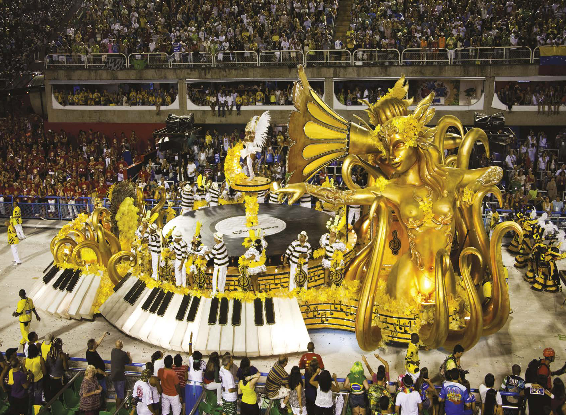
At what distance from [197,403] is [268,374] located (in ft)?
4.54

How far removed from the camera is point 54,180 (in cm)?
2447

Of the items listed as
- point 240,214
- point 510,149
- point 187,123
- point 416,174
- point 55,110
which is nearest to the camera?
point 416,174

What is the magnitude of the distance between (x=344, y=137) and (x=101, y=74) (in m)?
19.3

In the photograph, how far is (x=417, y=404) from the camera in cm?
915

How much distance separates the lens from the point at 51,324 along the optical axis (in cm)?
1428

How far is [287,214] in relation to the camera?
16.7 meters

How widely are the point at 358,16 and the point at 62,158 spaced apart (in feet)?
52.3

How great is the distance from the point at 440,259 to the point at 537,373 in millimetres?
2714

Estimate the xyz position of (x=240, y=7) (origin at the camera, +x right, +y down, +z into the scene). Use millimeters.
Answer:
(-2265, -10553, 30828)

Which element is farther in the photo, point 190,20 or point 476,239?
point 190,20

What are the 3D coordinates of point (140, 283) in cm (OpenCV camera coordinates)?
(-341, 181, 1395)

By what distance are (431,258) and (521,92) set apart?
1680 centimetres

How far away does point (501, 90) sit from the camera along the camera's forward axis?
2600 centimetres

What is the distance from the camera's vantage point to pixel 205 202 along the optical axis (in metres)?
18.0

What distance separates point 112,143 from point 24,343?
18574 millimetres

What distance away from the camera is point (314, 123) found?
13.1m

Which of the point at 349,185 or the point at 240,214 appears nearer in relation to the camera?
the point at 349,185

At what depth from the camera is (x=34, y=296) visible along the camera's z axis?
1538 centimetres

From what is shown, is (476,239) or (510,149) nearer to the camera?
(476,239)

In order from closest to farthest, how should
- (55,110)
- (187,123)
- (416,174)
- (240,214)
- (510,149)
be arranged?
(416,174) < (240,214) < (187,123) < (510,149) < (55,110)

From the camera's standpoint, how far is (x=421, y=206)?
38.6 ft

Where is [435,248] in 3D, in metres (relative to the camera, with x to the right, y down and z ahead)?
(3.13, 0.84, 12.00)
